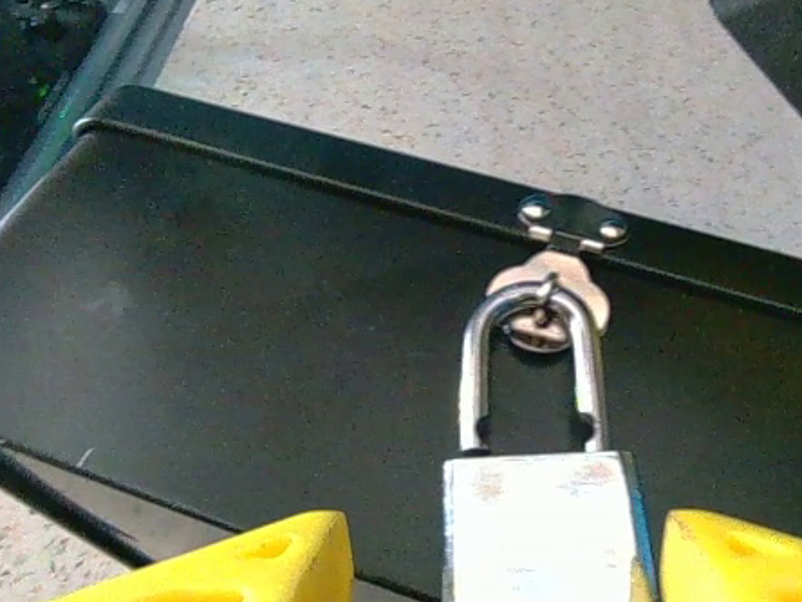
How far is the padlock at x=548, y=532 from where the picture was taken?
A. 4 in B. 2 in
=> A
